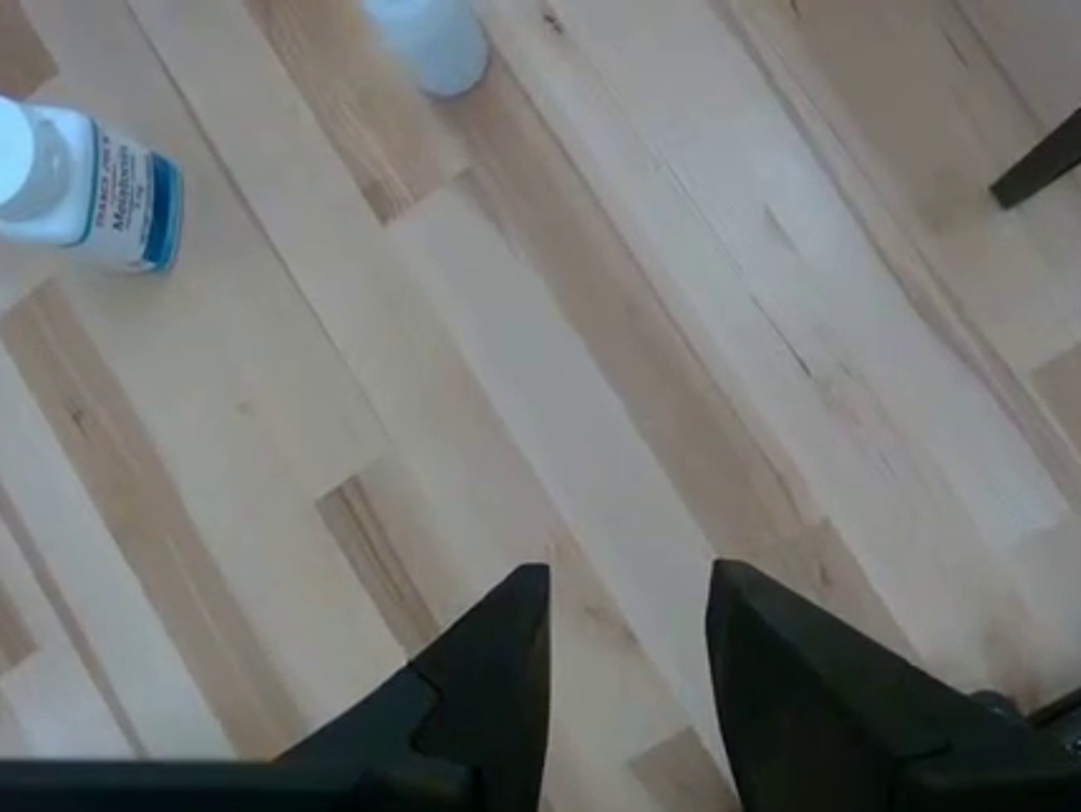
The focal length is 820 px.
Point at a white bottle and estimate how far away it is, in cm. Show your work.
Position in the image: (76, 190)
Endpoints: (41, 244), (78, 113)
Apparent size = √((78 - 41)² + (244 - 113)²) = 136 px
True size ≈ 4.9 cm
Depth = focal length · true size / apparent size = 820 · 4.9 / 136 = 29.5 cm
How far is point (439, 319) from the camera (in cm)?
33.4
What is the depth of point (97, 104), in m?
0.358
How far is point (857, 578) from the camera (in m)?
0.309
